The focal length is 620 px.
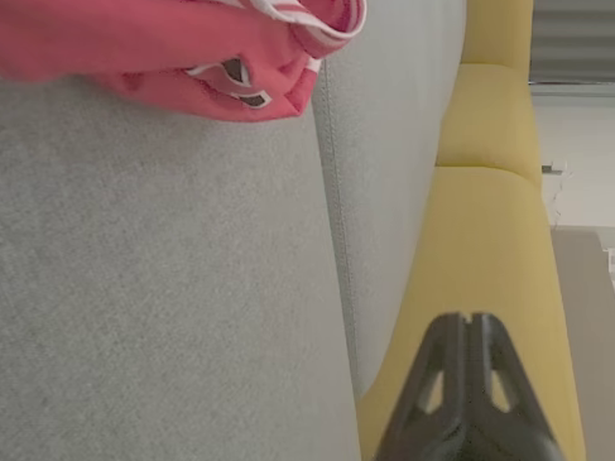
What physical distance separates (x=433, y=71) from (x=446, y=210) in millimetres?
372

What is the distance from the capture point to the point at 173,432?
0.864ft

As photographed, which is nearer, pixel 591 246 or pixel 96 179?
pixel 96 179

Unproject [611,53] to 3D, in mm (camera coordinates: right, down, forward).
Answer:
(1811, -1090, 3500)

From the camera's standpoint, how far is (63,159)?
0.683ft

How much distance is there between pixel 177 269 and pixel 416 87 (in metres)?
0.849

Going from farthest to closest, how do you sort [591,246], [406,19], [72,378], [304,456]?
[591,246] → [406,19] → [304,456] → [72,378]

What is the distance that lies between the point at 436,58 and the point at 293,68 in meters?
1.166

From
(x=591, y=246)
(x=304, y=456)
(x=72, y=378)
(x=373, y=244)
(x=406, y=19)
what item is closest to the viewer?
(x=72, y=378)

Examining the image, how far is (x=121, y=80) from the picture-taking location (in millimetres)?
208

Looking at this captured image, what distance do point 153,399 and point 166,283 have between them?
0.146 ft

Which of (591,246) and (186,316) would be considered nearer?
(186,316)

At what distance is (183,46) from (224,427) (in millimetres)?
190

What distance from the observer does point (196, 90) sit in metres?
0.224

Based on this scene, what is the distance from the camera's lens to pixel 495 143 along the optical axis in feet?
6.138

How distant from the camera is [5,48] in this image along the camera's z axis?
14.4 centimetres

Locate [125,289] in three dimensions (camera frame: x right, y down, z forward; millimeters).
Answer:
(-61, 21, 234)

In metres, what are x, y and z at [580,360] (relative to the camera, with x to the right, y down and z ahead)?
(0.668, 0.321, 1.418)

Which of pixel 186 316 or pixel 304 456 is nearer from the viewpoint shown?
pixel 186 316

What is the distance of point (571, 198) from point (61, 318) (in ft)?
7.395

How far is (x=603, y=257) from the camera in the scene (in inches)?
72.14

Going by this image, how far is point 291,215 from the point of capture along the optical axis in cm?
39.2

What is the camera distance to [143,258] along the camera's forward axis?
0.244 meters
